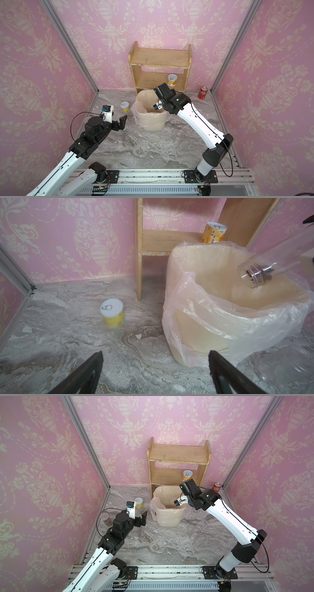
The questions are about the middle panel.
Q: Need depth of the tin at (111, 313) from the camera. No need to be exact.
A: Looks like 14 in.
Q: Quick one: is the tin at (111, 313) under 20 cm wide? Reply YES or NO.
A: YES
